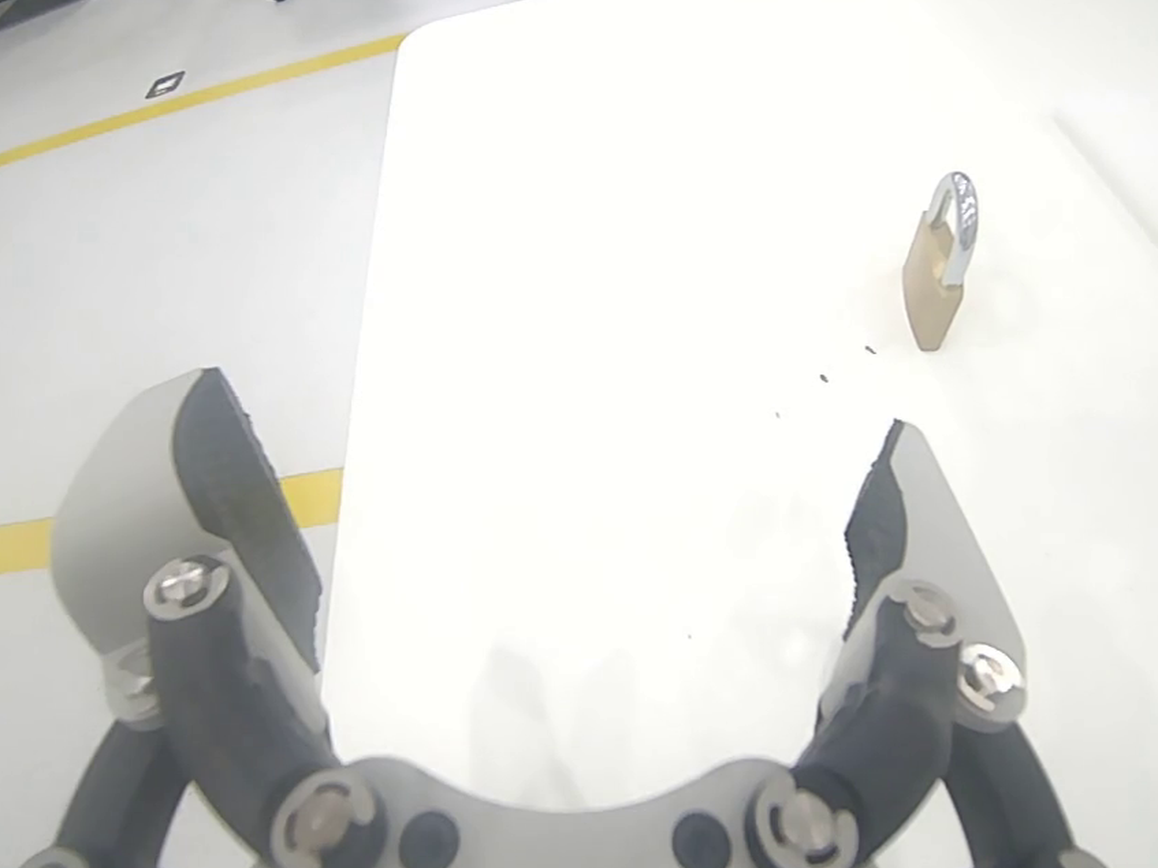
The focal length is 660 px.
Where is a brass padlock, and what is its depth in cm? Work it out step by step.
Pixel: (939, 253)
Edge pixels: (917, 345), (960, 172)
Size in pixels = √((960 - 917)² + (345 - 172)²) = 178 px
Actual size ≈ 6.7 cm
Distance from the camera = focal length · actual size / size in pixels = 660 · 6.7 / 178 = 24.8 cm
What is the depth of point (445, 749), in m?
0.22
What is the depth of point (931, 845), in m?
0.18
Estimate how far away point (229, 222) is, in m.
1.58
